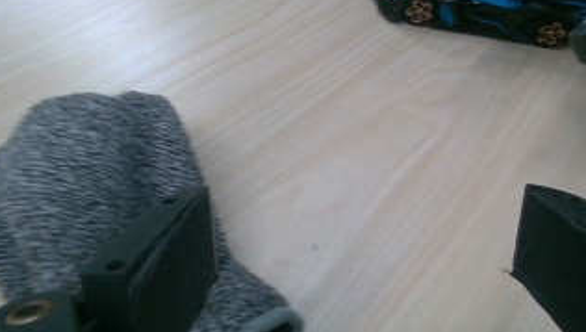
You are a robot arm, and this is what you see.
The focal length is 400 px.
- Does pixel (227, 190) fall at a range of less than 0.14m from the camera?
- Nope
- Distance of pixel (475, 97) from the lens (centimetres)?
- 23.5cm
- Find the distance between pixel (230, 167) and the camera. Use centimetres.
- 20.4cm
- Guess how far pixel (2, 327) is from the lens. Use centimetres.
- 6.3cm
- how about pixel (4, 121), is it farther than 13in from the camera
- Nope
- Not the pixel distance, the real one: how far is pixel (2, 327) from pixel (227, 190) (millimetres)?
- 134mm
